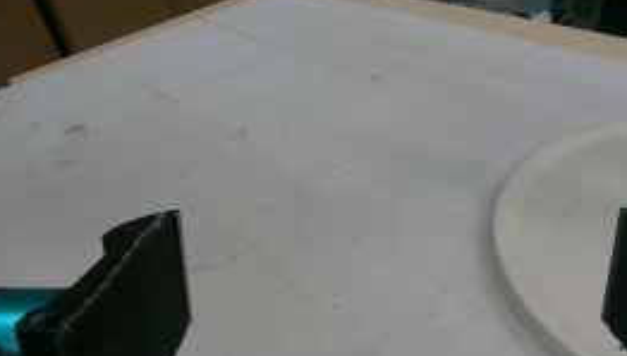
(1) What distance separates point (x=228, y=204) from the camera (cm)?
Solution: 32.2
(2) Now find how far point (x=398, y=211) is from point (x=228, y=204). Report lengths in cm.
Solution: 10.5
(3) Tell me how far into the scene point (x=128, y=218) sits, measured from the camera. Report lengths in cm.
Solution: 33.0
(4) From point (x=429, y=25), how far is point (x=283, y=280) (cm)?
Solution: 35.0
(5) How far from the camera would you say point (x=429, y=25) is (cm)?
Solution: 51.3
(6) Camera-wise, point (x=195, y=123) or point (x=398, y=211), which is closer?
Solution: point (x=398, y=211)
